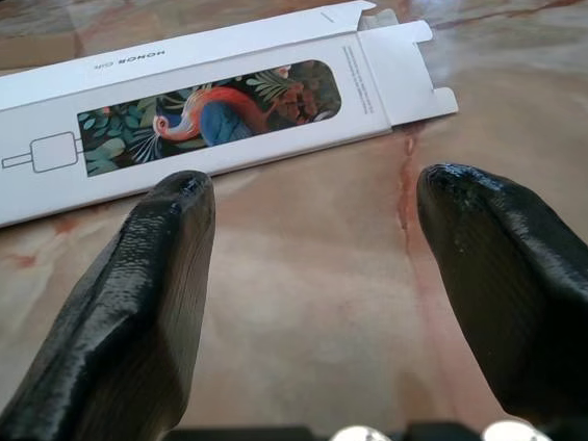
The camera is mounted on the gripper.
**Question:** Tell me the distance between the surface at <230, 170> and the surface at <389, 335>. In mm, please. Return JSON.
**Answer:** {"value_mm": 99}

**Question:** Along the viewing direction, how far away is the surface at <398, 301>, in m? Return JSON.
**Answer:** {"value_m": 0.130}

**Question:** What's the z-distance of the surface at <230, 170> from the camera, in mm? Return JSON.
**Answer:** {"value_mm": 183}

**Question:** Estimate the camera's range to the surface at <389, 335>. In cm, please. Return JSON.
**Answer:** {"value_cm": 12.1}

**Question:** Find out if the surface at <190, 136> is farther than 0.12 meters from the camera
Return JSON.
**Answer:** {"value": true}

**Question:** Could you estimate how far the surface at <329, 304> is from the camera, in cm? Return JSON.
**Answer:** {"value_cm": 13.3}

